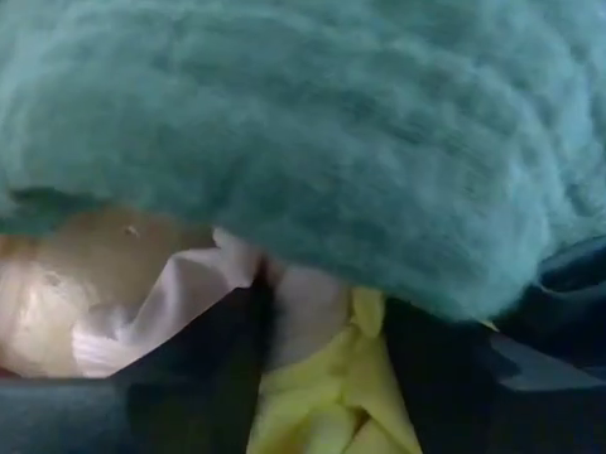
Say how far pixel (378,170) is from pixel (225,86). Report lengths in m.
0.028 meters
dist pixel (154,362) to pixel (197,295)? Report lengths in m.
0.043 meters
Does the camera see pixel (157,232) at a greater distance than pixel (154,362)?
yes
From the camera, how far is pixel (225,86)? Report lengths in m.
0.065 meters
distance from camera to pixel (197,295)? Report lengths in m.
0.103 meters
Would you say pixel (317,291) or pixel (285,169) is farther from the camera?
pixel (317,291)
